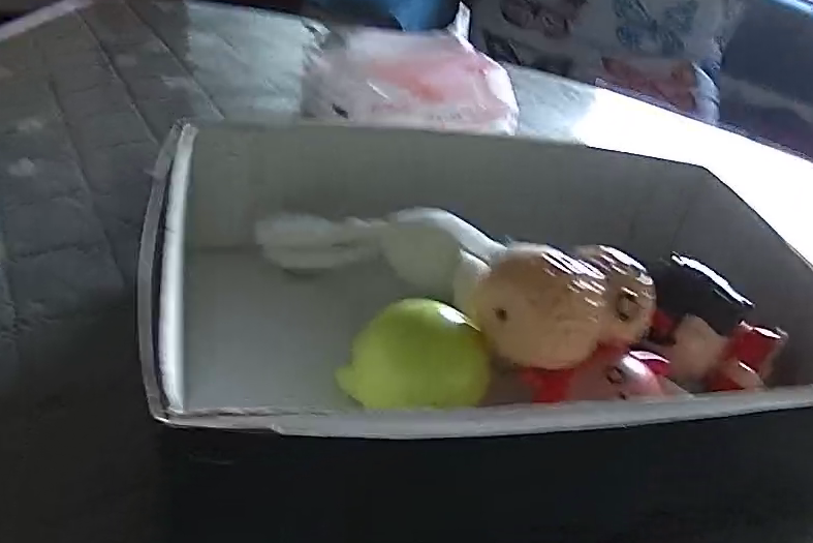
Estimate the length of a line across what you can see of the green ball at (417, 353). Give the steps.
Actual span ≈ 5.0 cm
Opposite edges: (349, 353), (490, 353)
Span in the image = 490 - 349 = 141 px
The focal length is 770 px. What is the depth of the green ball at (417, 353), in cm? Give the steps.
Distance from the camera = focal length × actual span / span in the image = 770 × 5.0 / 141 = 27.3 cm
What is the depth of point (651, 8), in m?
1.50
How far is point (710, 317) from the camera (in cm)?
29.6
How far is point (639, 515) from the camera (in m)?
0.26
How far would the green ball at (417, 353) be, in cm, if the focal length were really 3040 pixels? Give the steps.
Distance from the camera = focal length × actual span / span in the image = 3040 × 5.0 / 141 = 107.8 cm
